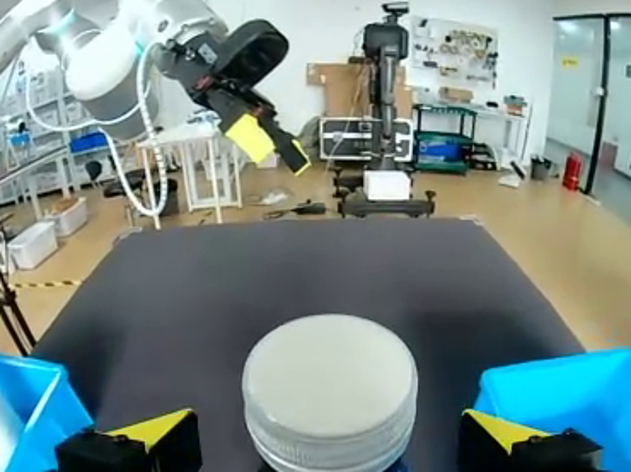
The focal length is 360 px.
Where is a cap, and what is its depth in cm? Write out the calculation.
Location: (328, 379)
Edges: (244, 400), (415, 400)
Span in the image = 415 - 244 = 171 px
True span ~ 3.7 cm
Distance = focal length * true span / span in the image = 360 * 3.7 / 171 = 7.8 cm
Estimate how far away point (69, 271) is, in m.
1.904
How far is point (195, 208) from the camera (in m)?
2.716
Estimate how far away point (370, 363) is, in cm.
8.1
